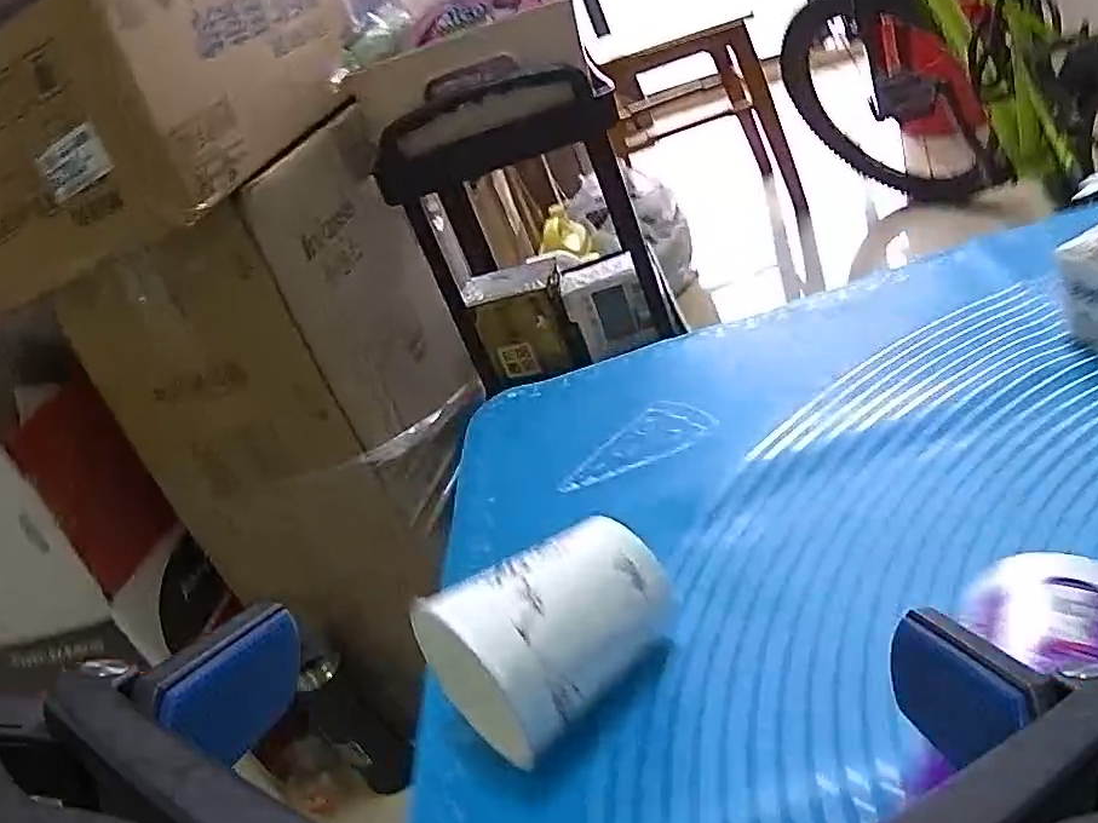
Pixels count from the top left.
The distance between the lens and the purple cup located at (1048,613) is 213 millimetres.
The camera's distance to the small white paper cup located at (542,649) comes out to 294 millimetres.
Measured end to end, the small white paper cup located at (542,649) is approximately 91 millimetres.
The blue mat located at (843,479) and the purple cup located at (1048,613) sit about 174 millimetres from each other.
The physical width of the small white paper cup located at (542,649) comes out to 61 millimetres.
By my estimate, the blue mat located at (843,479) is 385 millimetres from the camera.
